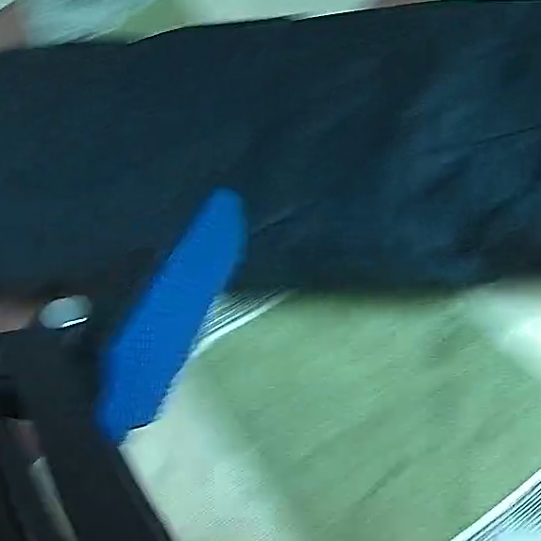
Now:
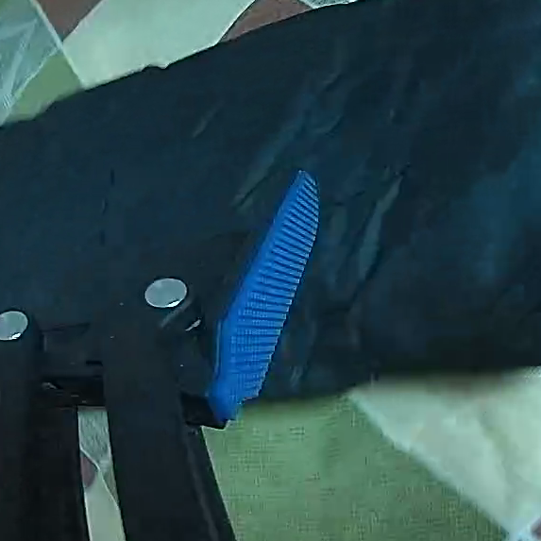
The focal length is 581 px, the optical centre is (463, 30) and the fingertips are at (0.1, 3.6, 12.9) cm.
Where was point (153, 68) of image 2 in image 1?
[286, 19]
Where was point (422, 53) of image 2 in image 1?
out of view
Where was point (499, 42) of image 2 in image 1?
out of view
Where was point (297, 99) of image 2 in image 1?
[446, 62]
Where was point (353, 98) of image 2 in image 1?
[500, 68]
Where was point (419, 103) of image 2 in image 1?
out of view
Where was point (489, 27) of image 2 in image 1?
out of view
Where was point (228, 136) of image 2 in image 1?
[385, 80]
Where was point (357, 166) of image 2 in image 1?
[503, 117]
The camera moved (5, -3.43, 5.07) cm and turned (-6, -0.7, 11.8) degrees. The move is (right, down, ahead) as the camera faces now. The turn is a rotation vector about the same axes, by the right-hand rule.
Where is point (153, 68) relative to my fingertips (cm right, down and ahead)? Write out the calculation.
Same point in image 1: (286, 19)
Lens distortion: too large to triangulate
Depth by eye: about 21.8 cm
Right of the camera: about -13.0 cm
Down from the camera: about 1.6 cm
Offset = (right, down, depth) - fingertips = (-13.0, 1.6, 21.8) - (0.1, 3.6, 12.9) = (-13.1, -2.0, 8.9) cm
Would closing now pinch that exact spot? no
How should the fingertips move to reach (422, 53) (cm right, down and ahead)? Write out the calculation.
Same point in image 1: out of view, so can't triangulate
Depth by eye: about 17.7 cm
Right of the camera = (x - centre x) * depth / focal length = (422 - 463) * 17.7 / 581 = -1.2 cm
Down from the camera = (y - centre y) * depth / focal length = (53 - 30) * 17.7 / 581 = 0.7 cm
Offset = (right, down, depth) - fingertips = (-1.2, 0.7, 17.7) - (0.1, 3.6, 12.9) = (-1.3, -2.9, 4.8) cm
Would closing now pinch that exact spot? no
